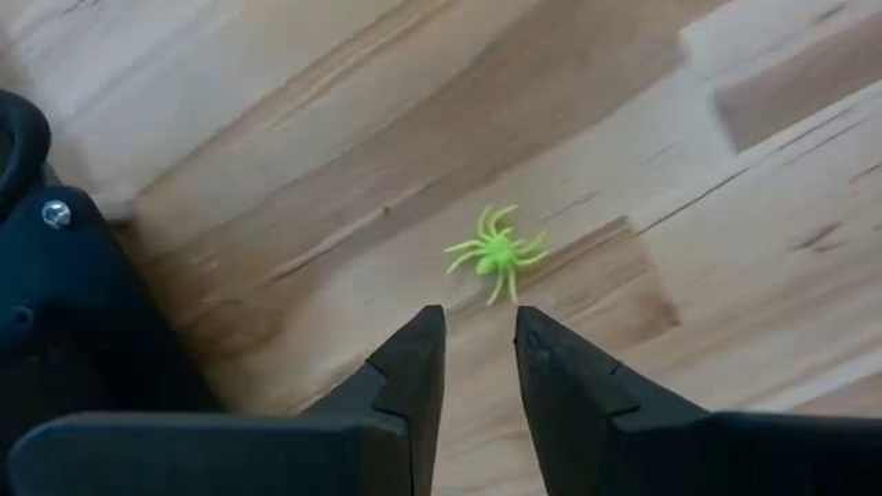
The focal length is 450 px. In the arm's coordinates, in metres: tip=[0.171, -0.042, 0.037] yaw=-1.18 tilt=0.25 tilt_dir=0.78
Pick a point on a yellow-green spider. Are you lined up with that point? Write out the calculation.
Yellow-green spider: at (503, 255)
Going straight down, the gripper lands at: (486, 286)
Gap right in the picture ≈ 0.006 m
Gap up in the picture ≈ 0.012 m
Picture right, in the arm's axes = (cos(yaw), sin(yaw)) = (cos(-1.18), sin(-1.18)) = (0.381, -0.925)
Picture up, in the arm's axes = (-sin(yaw), cos(yaw)) = (0.925, 0.381)
Move = gap right · picture right + gap up · picture up = 0.006 · (0.381, -0.925) + 0.012 · (0.925, 0.381) = (0.013, -0.001) m
Goal = tip + move = (0.171, -0.042) + (0.013, -0.001) = (0.184, -0.043) m
Distance to move = √(0.013² + (-0.001)²) = 0.013 m
Lined up (within 0.02 m)? 0.013 < 0.02, so yes
